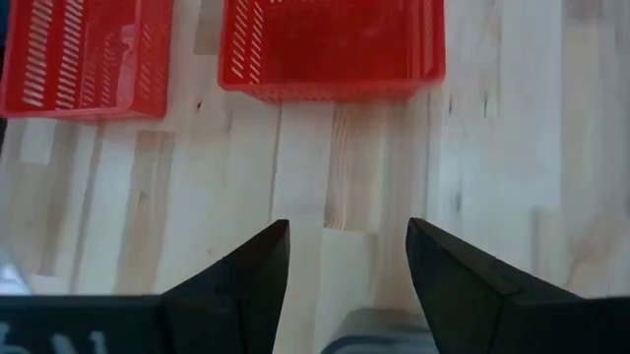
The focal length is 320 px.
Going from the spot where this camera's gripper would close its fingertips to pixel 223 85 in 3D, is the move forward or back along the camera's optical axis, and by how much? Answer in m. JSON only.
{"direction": "forward", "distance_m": 0.110}

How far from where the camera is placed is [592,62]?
25.1 centimetres

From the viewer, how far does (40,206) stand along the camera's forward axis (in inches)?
11.79

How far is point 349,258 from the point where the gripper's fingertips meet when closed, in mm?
153

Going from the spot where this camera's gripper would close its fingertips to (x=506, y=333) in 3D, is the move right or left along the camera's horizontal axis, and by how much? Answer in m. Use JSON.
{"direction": "right", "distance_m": 0.024}

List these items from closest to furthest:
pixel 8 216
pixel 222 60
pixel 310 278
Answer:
pixel 222 60 < pixel 310 278 < pixel 8 216

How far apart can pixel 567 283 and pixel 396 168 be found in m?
0.150

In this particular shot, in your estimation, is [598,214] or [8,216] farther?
[8,216]

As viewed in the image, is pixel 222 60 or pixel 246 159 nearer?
pixel 222 60

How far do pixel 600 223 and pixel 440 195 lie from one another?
11.6 centimetres

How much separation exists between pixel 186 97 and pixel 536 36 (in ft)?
1.007

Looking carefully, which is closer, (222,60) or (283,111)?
(222,60)

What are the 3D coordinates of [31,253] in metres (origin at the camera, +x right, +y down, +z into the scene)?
(-0.266, 0.070, 0.294)

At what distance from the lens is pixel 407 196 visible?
255 millimetres

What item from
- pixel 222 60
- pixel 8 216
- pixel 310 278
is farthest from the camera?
pixel 8 216

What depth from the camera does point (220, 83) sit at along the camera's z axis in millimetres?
220

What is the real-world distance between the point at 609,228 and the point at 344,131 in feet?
0.694

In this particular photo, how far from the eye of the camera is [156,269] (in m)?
0.275

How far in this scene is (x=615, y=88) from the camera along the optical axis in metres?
0.246

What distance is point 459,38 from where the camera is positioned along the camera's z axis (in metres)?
0.268

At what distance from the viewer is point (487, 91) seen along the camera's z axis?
258 mm

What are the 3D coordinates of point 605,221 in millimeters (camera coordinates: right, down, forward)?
(215, 32, 234)

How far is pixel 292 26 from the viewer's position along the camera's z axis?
286 mm

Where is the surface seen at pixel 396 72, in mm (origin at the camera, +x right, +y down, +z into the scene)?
(67, -89, 266)

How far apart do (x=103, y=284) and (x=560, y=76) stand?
16.69 inches

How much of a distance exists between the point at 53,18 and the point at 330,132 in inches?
10.70

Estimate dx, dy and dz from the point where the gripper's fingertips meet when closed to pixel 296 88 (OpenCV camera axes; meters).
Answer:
(-0.025, -0.084, 0.124)
